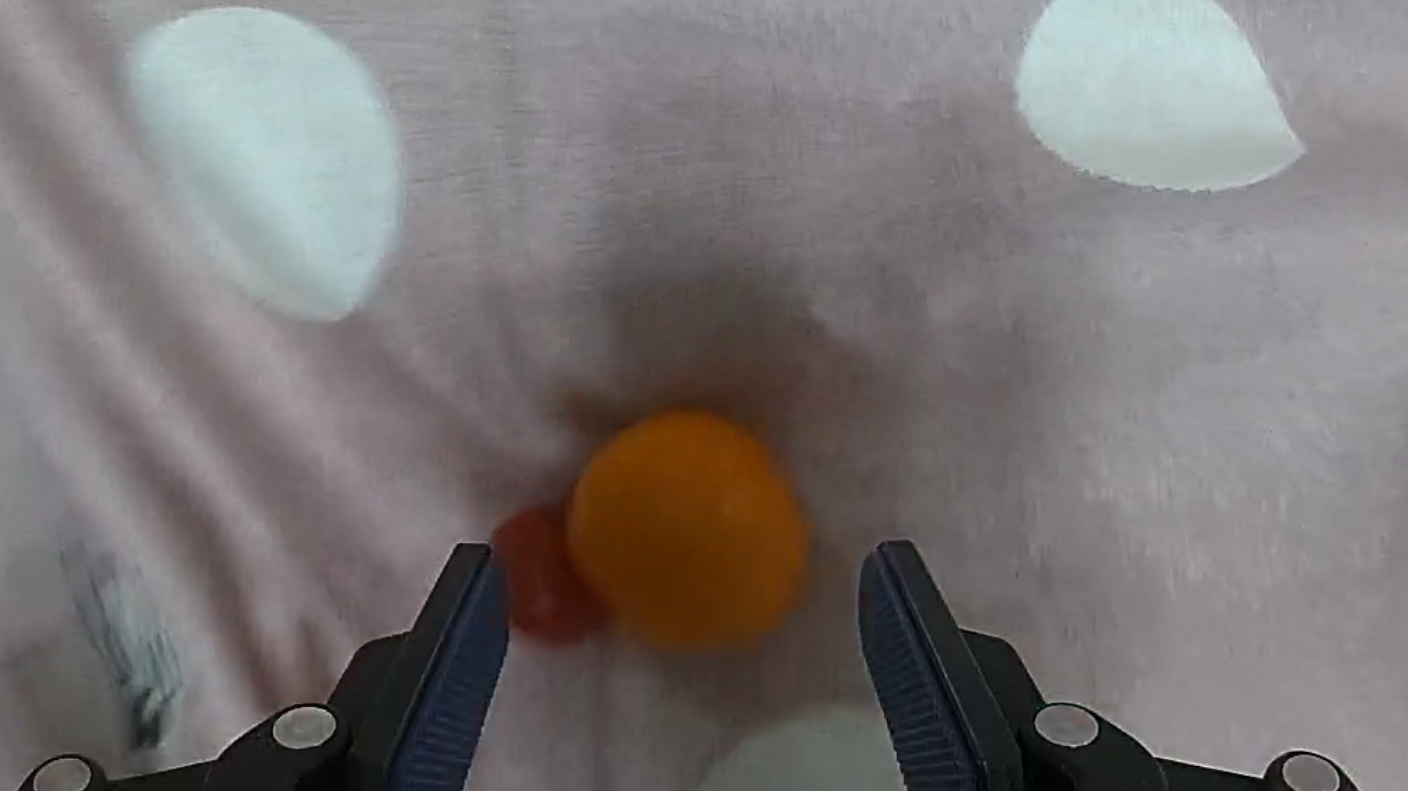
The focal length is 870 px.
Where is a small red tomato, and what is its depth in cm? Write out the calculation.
Position in the image: (541, 590)
Edges: (516, 513), (568, 644)
Size in pixels = √((568 - 516)² + (644 - 513)²) = 141 px
True size ≈ 2.9 cm
Depth = focal length · true size / size in pixels = 870 · 2.9 / 141 = 17.9 cm
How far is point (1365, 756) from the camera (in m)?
0.107
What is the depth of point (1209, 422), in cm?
13.9
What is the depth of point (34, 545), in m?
0.190
